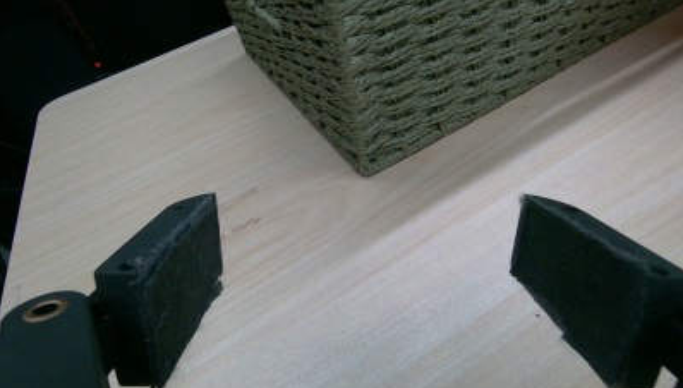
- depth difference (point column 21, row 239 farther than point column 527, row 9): 4.3 cm.
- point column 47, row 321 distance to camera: 5.8 cm.
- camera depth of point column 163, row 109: 35.3 cm.
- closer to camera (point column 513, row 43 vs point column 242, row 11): Point column 513, row 43.
